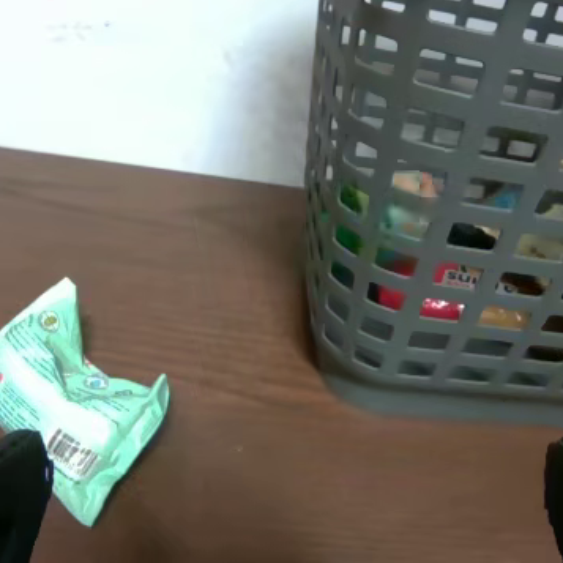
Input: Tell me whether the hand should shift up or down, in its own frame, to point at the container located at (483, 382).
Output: In the gripper frame, pointing straight at the container located at (483, 382) requires the gripper to move down.
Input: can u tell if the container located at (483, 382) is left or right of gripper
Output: Right, as far as I can tell.
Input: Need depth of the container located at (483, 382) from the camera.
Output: I'd say 31.2 cm.
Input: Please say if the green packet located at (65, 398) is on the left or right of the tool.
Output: I'm going with left.
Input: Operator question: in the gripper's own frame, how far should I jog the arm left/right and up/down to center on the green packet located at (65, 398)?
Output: To line the gripper up with the green packet located at (65, 398) in its own frame, it should move 11.6 cm left and 9.4 cm down.
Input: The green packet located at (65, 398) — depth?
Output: The camera is 25.6 cm from the green packet located at (65, 398).
